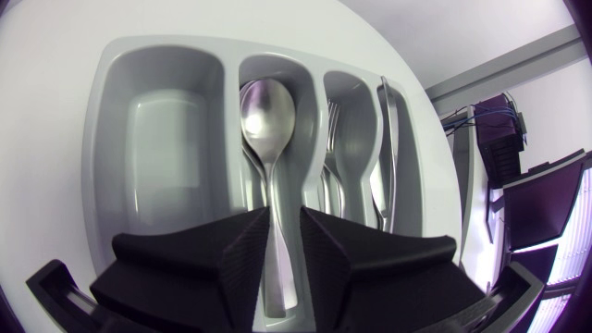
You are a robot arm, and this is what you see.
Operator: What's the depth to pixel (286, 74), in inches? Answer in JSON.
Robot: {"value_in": 5.9}
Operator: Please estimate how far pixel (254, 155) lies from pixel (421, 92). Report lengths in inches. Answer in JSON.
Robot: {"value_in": 15.6}
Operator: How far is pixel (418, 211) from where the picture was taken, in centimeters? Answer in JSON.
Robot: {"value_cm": 19.2}
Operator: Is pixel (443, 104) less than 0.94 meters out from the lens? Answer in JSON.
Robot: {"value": true}
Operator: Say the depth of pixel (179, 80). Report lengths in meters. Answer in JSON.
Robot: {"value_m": 0.132}
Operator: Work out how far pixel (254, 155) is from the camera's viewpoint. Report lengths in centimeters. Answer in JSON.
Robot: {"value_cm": 15.8}
